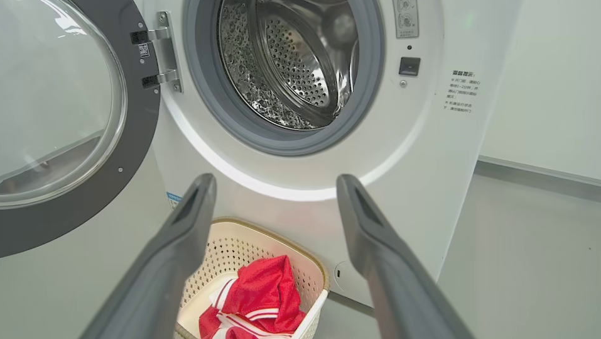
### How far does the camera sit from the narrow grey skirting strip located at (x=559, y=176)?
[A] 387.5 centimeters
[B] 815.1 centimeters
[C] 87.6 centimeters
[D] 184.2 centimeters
C

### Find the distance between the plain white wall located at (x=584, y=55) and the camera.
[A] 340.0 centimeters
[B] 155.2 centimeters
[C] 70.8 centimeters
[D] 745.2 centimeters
C

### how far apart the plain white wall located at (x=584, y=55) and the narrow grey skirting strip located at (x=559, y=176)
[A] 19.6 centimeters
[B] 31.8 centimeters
B

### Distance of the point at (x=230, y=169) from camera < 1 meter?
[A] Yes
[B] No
A

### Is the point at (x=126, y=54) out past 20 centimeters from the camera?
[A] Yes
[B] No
A

